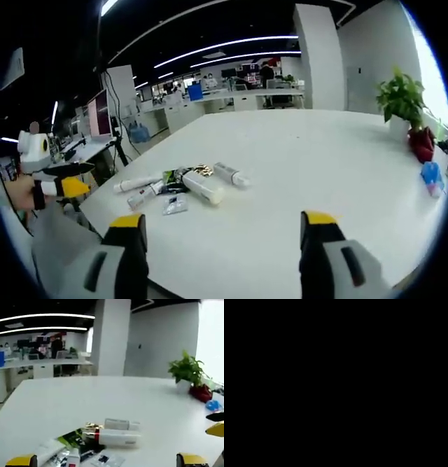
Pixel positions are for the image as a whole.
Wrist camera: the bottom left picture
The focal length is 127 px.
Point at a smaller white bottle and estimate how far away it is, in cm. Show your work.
Pixel: (121, 424)
Edge pixels: (105, 423), (139, 426)
Span in the image = √((139 − 105)² + (426 − 423)²) = 34 px
Real span ≈ 12.0 cm
Distance from the camera = focal length × real span / span in the image = 127 × 12.0 / 34 = 44.8 cm
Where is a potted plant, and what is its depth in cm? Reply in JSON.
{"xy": [187, 369], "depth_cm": 88.2}
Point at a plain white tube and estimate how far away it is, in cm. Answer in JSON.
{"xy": [46, 450], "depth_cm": 27.6}
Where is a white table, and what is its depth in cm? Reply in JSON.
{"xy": [79, 395], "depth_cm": 70.1}
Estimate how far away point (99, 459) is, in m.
0.298
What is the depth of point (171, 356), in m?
2.299
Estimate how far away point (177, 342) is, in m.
2.101
